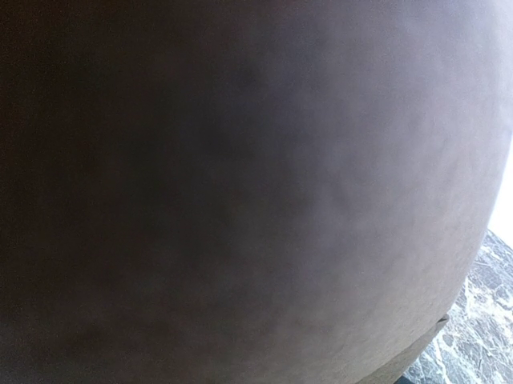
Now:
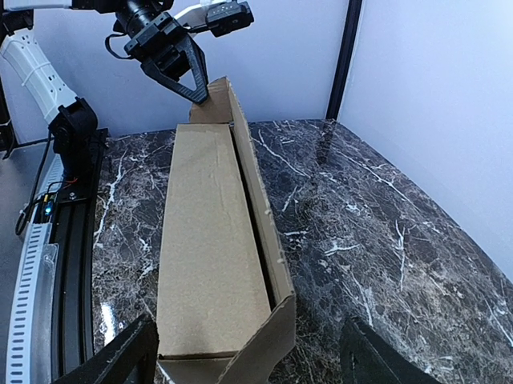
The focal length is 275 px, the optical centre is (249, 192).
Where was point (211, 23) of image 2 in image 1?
moved
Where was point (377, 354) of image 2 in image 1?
on the gripper
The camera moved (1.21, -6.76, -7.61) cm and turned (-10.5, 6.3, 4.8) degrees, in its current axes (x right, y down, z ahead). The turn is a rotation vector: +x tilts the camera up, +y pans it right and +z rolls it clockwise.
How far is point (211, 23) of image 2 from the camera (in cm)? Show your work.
In image 1: it moved, so can't triangulate
Depth: about 27.5 cm
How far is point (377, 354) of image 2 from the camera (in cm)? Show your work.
In image 1: it moves with the camera, so can't triangulate
Depth: about 6.4 cm
